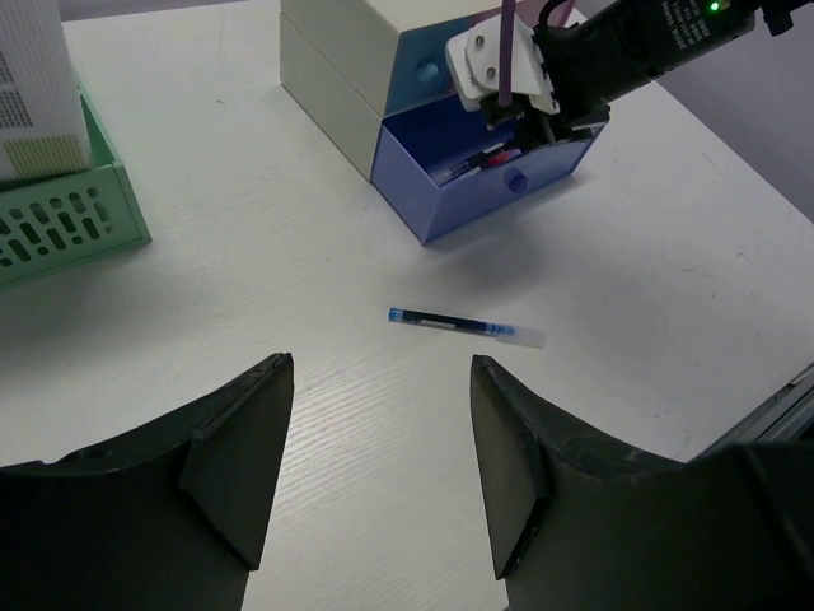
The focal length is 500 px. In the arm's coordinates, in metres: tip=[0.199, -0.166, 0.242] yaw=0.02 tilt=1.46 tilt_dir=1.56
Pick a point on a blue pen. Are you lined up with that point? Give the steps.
Blue pen: pixel (443, 322)
Going straight down, the gripper lands at: (317, 513)
Offset right in the picture ≈ 0.095 m
Offset up in the picture ≈ 0.160 m
Picture right, in the arm's axes = (cos(yaw), sin(yaw)) = (cos(0.02), sin(0.02)) = (1.000, 0.020)
Picture up, in the arm's axes = (-sin(yaw), cos(yaw)) = (-0.020, 1.000)
Move = offset right * picture right + offset up * picture up = 0.095 * (1.000, 0.020) + 0.160 * (-0.020, 1.000) = (0.092, 0.162) m
Goal = tip + move = (0.199, -0.166) + (0.092, 0.162) = (0.291, -0.004) m
Distance to move = sqrt(0.092^2 + 0.162^2) = 0.186 m
Lined up (within 0.02 m)? 0.186 >= 0.02, so no
